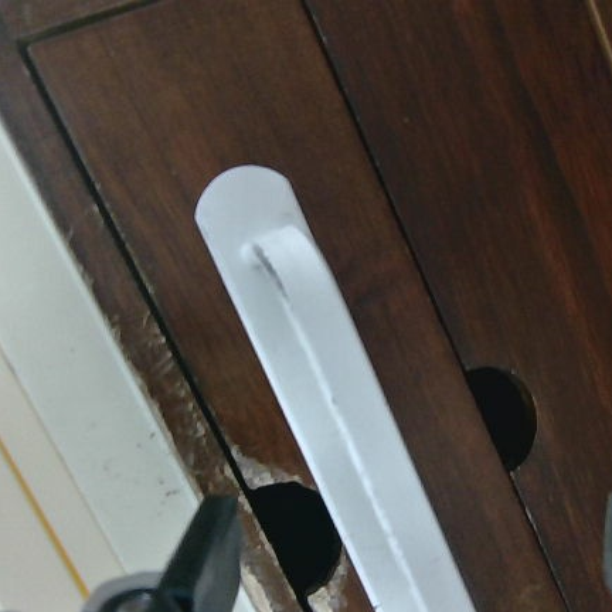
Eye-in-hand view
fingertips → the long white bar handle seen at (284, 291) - 6.2 cm.
